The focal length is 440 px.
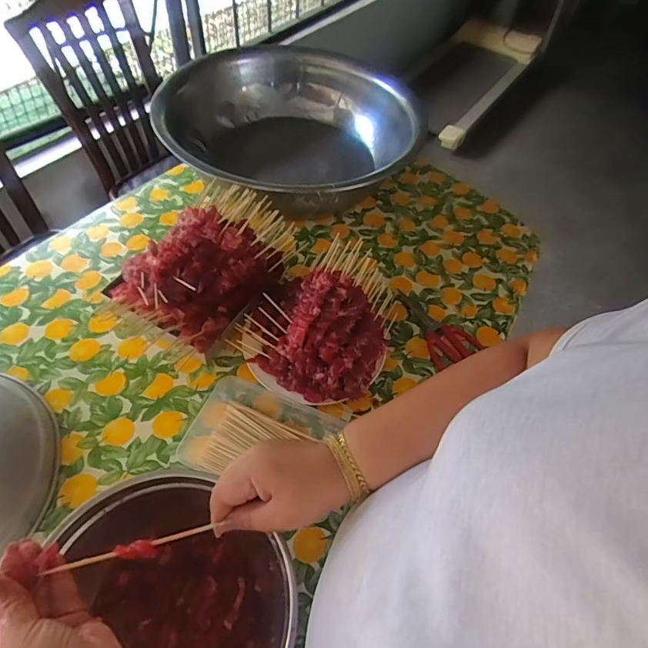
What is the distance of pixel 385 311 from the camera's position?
0.876 m

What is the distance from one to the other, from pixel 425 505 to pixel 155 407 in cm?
56.6

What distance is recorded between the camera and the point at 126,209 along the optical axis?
1.010m

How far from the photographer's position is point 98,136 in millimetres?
1451

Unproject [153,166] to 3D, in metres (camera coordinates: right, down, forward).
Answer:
(-0.627, -0.579, 1.636)

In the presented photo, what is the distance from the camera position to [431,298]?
0.923 m

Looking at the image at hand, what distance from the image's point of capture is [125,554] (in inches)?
14.78

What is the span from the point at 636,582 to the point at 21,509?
697 mm

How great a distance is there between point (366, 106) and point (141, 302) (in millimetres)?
815

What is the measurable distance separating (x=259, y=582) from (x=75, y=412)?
1.295 ft

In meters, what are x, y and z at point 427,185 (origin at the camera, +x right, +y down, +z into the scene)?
(0.272, -0.363, 1.170)

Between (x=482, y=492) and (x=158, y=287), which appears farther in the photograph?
(x=158, y=287)

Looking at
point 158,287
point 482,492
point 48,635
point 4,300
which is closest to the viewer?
point 482,492

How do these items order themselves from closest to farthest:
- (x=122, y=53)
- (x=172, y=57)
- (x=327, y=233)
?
(x=327, y=233), (x=122, y=53), (x=172, y=57)

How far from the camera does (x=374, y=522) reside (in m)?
0.359

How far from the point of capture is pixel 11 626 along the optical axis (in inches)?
12.36

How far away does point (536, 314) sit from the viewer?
1966 mm

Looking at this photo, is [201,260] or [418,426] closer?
[418,426]

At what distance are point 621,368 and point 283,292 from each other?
66.2 cm

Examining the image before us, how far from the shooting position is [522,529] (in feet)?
0.685

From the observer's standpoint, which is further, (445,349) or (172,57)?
(172,57)

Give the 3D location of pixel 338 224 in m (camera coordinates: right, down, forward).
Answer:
(0.033, -0.231, 1.031)

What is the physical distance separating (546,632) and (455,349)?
2.238 ft
